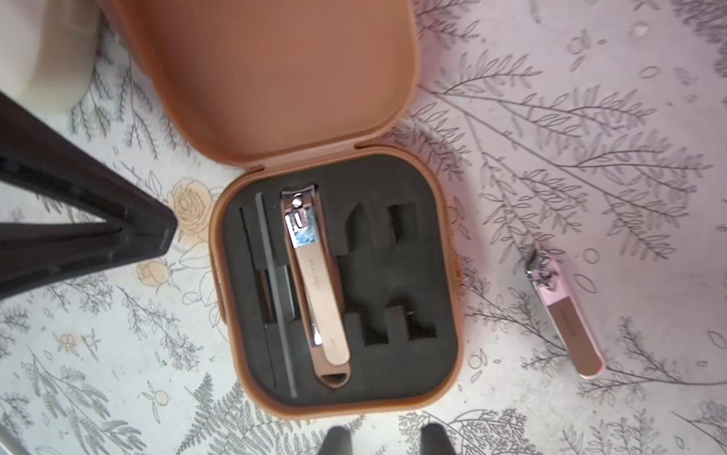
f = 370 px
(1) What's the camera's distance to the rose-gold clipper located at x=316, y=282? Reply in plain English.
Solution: Seen from the camera, the rose-gold clipper located at x=316, y=282 lies at a depth of 16.7 cm.
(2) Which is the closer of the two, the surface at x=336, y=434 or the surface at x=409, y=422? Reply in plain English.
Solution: From the camera's viewpoint, the closer of the surface at x=336, y=434 and the surface at x=409, y=422 is the surface at x=336, y=434.
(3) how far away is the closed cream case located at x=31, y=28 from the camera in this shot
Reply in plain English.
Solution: The distance from the camera to the closed cream case located at x=31, y=28 is 18.0 cm.
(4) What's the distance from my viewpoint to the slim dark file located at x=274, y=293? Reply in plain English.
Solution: In this image, the depth of the slim dark file located at x=274, y=293 is roughly 17.3 cm.
